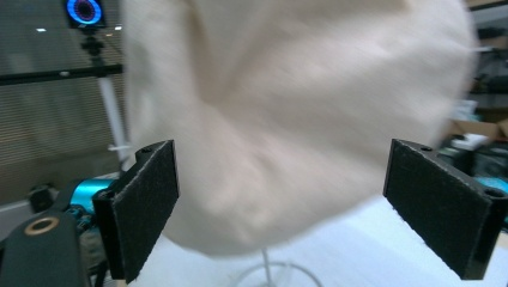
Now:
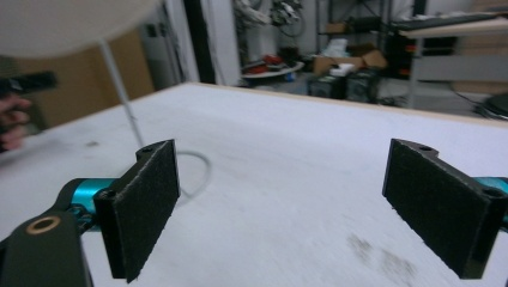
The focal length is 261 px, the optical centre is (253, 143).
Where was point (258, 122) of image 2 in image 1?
[374, 240]
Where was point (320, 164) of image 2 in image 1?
out of view
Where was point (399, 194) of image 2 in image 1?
on the gripper
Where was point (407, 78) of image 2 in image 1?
out of view
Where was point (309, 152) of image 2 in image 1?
out of view
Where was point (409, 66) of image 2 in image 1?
out of view
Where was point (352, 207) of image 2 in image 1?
out of view
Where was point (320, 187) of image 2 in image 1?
out of view
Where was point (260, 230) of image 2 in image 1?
out of view
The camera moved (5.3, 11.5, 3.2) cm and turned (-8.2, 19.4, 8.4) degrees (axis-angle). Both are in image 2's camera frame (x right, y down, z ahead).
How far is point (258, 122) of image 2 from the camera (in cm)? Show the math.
Match in image 1: (374, 240)
Lens distortion: small
With the camera's turn undone = (374, 240) rotated by (8.2, -19.4, -8.4) degrees = (284, 182)
Parallax in y = 182 − 122 = 60 px
Pixels from centre = 182 − 143 = 39 px
Depth = (focal length × move down − pixels from centre × move ahead) / parallax = (261 × 11.5 − 39 × 3.2) / 60 = (3001.5 − 124.8) / 60 = 2876.7 / 60 = 47.9 cm
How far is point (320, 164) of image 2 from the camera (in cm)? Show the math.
Match in image 1: out of view, so can't triangulate
Depth ≈ 32.9 cm
